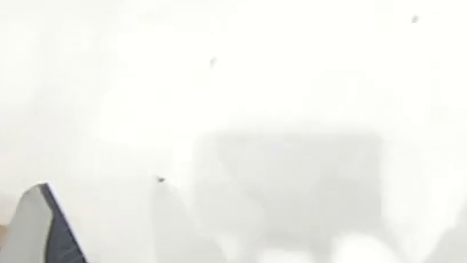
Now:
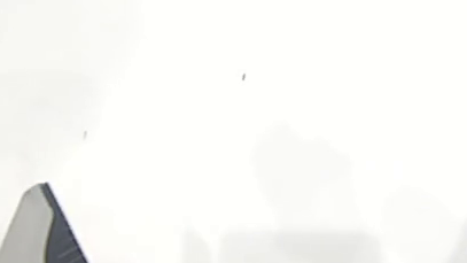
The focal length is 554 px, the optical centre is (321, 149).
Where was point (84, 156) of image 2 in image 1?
[210, 90]
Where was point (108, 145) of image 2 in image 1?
[241, 80]
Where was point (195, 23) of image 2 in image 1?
out of view
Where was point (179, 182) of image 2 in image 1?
[326, 139]
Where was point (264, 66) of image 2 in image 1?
[442, 8]
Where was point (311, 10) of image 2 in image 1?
out of view
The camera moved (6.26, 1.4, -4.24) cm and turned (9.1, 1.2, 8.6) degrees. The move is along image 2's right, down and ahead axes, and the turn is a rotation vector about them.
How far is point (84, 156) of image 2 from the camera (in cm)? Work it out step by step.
Same point in image 1: (210, 90)
Lens distortion: too large to triangulate
Depth ~ 24.7 cm
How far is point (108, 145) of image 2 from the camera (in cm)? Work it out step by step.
Same point in image 1: (241, 80)
Lens distortion: too large to triangulate
Depth ~ 24.9 cm
